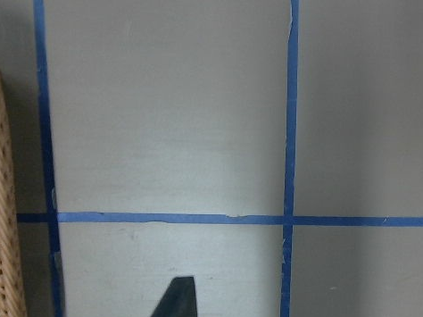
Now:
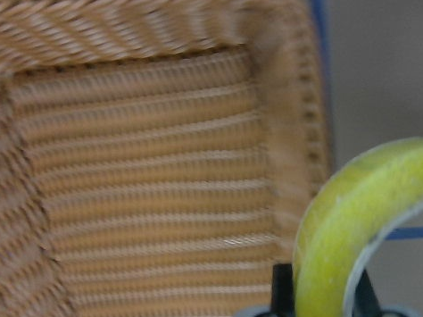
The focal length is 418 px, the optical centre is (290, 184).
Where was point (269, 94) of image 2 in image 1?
out of view
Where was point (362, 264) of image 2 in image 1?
moved
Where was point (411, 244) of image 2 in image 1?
[128, 225]
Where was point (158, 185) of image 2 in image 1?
out of view
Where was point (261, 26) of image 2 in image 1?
out of view
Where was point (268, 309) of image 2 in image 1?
on the gripper
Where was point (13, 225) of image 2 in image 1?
out of view
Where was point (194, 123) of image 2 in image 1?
out of view
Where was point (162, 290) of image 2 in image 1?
out of view
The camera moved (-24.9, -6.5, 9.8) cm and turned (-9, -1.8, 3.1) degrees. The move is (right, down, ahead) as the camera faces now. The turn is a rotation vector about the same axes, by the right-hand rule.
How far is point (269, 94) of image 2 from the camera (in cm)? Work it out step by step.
Same point in image 1: out of view, so can't triangulate
Depth ~ 26.8 cm
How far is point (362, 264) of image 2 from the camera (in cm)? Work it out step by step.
Same point in image 1: it moved, so can't triangulate
Depth ~ 12.2 cm
